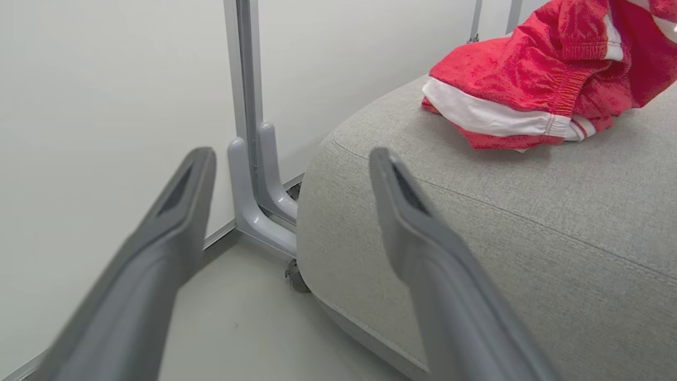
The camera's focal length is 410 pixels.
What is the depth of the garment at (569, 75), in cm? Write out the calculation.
Physical size ≈ 13.4 cm
Opposite edges: (533, 13), (602, 130)
Size in the image = √((602 − 533)² + (130 − 13)²) = 136 px
Depth = focal length × physical size / size in the image = 410 × 13.4 / 136 = 40.4 cm
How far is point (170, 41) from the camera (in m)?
0.551
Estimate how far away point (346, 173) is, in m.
0.462
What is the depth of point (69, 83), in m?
0.463
